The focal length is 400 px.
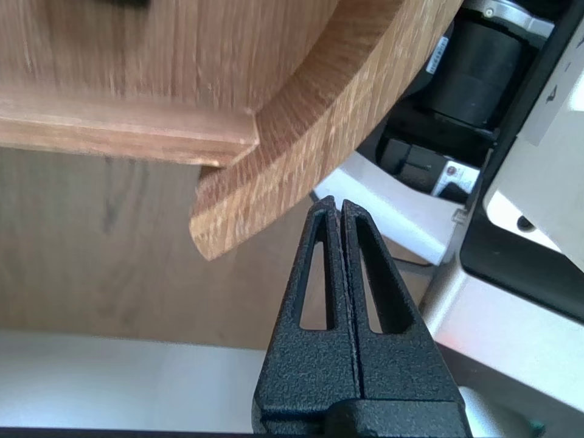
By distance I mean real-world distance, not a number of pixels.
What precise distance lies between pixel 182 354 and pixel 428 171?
772 millimetres

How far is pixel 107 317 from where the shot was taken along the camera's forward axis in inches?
36.95

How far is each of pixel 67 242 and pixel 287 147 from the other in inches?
33.07

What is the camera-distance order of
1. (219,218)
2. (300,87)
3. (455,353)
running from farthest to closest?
(455,353)
(300,87)
(219,218)

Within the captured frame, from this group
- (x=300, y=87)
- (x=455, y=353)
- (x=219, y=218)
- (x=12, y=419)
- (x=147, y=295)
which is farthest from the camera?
(x=147, y=295)

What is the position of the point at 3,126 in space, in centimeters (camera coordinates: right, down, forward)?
(-12.3, -4.0, 17.4)

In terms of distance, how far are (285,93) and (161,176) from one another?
661mm

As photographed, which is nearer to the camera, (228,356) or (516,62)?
(516,62)

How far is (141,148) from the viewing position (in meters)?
0.18

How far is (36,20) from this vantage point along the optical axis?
20.7 centimetres

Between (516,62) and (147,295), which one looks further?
(147,295)

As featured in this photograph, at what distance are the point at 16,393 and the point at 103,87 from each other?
2.769ft

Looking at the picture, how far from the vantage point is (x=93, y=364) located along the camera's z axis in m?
0.92

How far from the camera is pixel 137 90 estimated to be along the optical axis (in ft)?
0.75

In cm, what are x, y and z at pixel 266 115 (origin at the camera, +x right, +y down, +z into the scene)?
(-1.3, -5.7, 22.1)

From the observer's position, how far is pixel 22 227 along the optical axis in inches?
32.17

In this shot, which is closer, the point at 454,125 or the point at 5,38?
the point at 5,38

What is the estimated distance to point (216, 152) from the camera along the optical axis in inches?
7.50

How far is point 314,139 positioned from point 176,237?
0.79m

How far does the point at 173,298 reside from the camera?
0.96 metres

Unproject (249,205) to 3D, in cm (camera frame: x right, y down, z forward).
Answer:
(-1.7, -0.5, 16.1)

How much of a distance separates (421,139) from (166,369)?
2.557ft

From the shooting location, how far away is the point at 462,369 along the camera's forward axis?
25.2cm
